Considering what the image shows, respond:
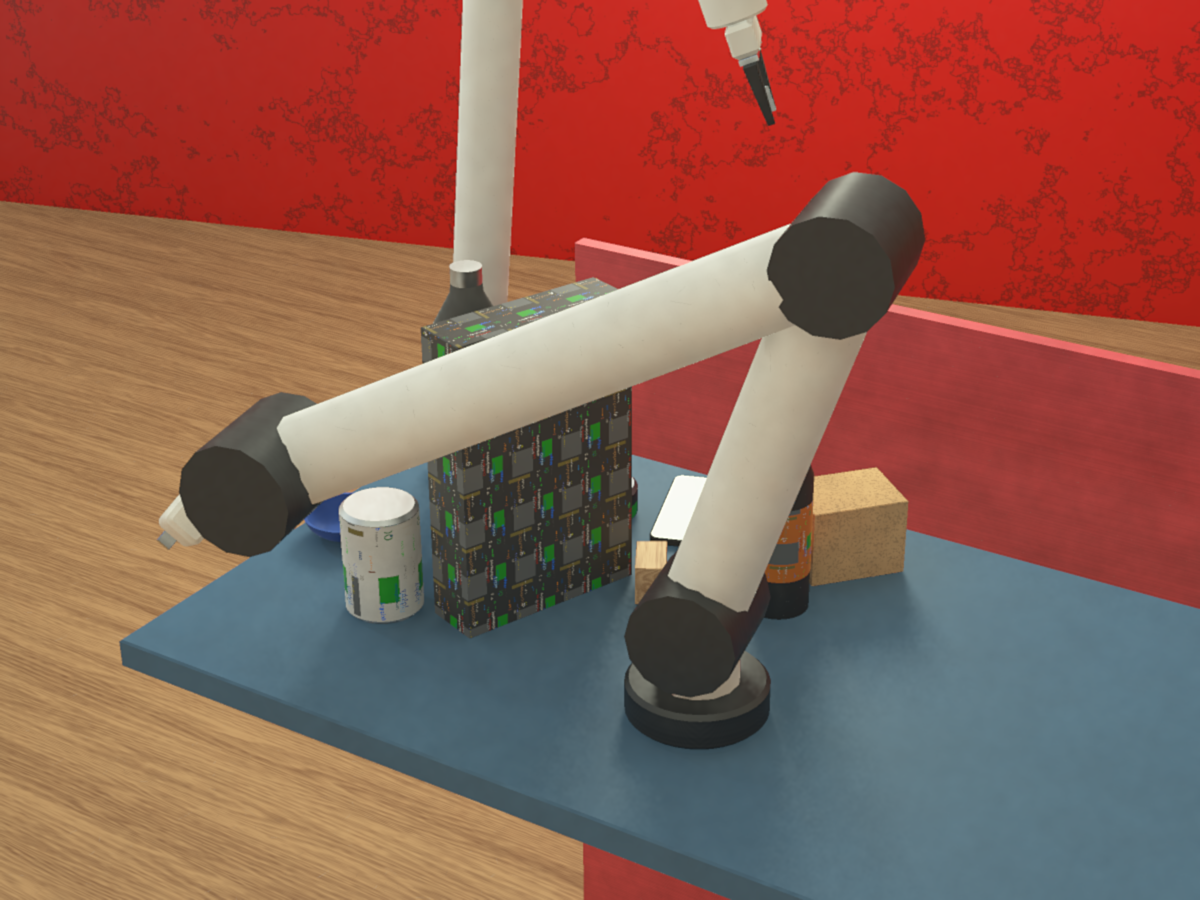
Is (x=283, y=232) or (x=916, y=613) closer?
(x=916, y=613)

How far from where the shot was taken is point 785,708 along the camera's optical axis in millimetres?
1754

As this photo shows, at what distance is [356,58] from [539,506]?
3.521 metres

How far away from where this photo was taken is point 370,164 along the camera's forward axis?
17.338ft

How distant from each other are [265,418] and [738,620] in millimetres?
420

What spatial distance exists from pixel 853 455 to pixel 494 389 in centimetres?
86.8

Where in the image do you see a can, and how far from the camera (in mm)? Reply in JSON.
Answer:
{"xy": [382, 555], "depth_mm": 1848}

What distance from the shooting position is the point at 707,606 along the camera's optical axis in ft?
5.396

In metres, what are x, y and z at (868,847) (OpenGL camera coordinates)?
(0.211, -0.312, -1.580)

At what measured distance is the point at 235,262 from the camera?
5242 mm

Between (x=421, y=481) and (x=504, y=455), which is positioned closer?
(x=504, y=455)

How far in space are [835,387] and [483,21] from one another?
0.611 meters

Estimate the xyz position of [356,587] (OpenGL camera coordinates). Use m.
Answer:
(-0.226, -0.128, -1.871)

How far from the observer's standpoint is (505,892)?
2951mm

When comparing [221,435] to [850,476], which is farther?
[850,476]

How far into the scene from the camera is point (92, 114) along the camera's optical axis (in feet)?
17.946

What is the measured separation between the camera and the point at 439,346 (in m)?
1.752

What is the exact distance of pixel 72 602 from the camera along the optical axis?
370.2 cm
